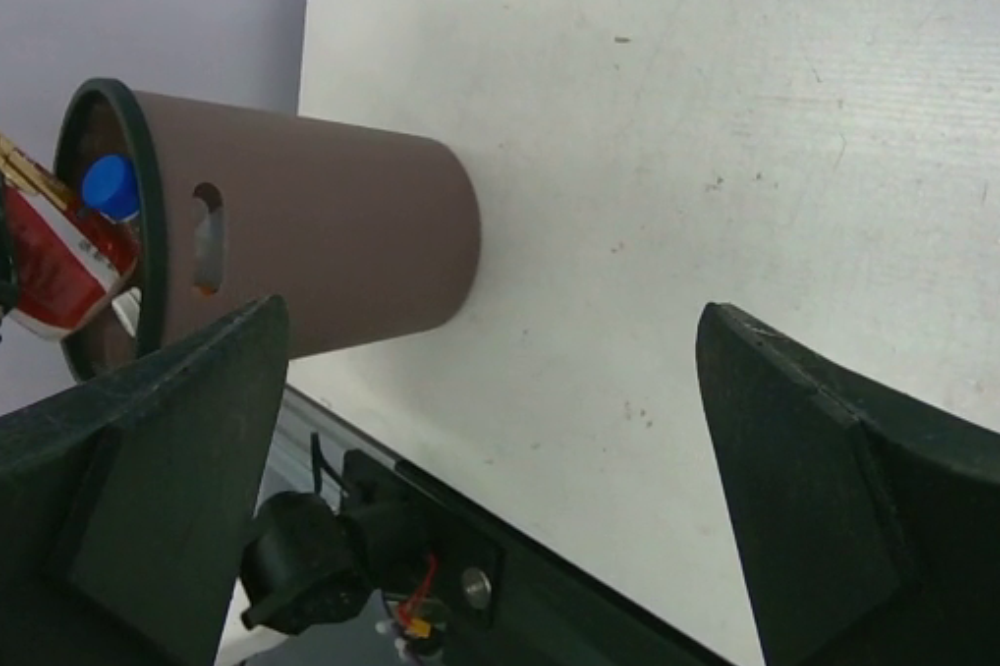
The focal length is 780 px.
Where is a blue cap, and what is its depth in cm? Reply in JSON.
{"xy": [109, 185], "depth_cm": 39.8}
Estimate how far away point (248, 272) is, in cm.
44.7
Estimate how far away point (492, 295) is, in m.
0.57
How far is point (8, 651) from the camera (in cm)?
6.9
